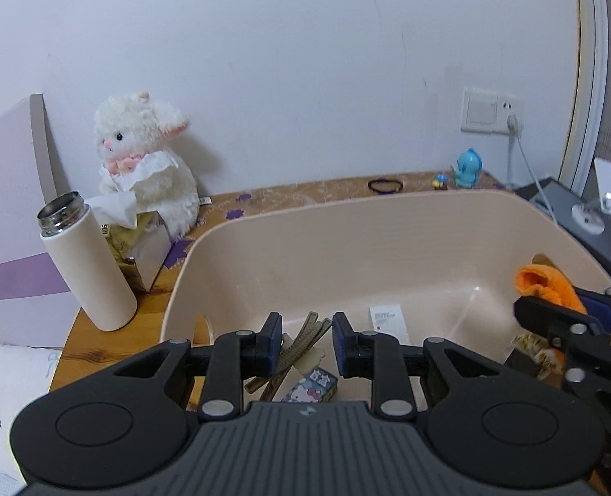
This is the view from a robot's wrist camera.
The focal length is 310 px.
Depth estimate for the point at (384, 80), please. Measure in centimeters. Looks like 45.1 centimeters.
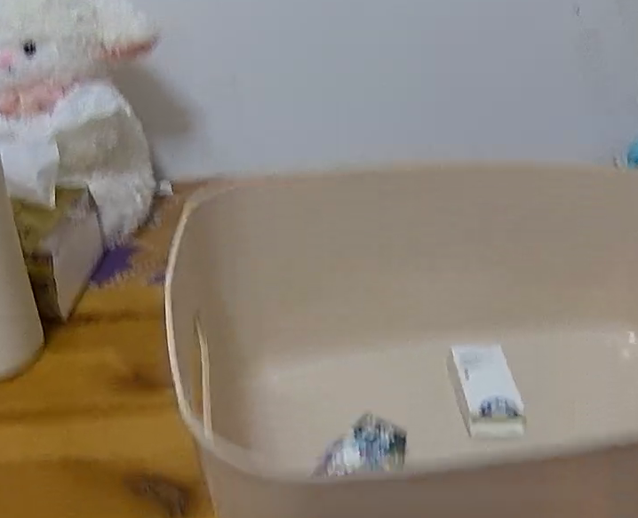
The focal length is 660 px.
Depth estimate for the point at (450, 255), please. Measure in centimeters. Looks like 36.8 centimeters.
